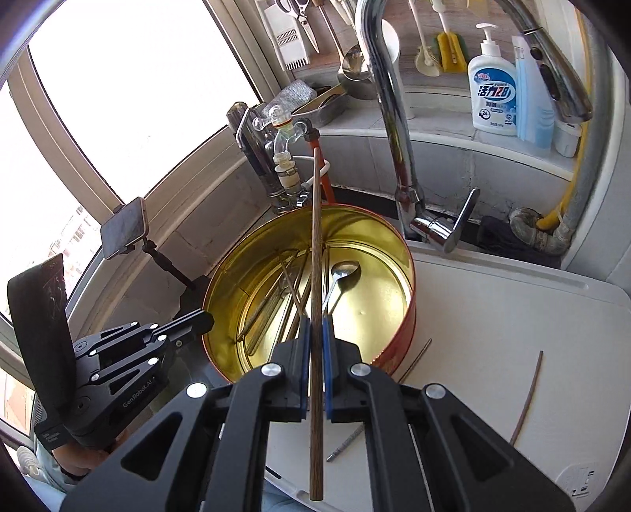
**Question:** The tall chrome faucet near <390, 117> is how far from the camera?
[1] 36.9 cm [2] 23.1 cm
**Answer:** 2

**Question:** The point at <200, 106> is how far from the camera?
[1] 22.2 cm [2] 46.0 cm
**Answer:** 2

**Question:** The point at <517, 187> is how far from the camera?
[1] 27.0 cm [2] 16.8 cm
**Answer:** 1

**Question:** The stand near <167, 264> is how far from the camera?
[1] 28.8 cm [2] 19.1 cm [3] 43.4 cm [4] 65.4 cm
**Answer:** 3

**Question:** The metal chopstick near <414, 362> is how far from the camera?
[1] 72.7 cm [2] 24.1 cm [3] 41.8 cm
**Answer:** 2

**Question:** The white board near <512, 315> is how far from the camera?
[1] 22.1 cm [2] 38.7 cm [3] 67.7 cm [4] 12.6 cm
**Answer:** 1

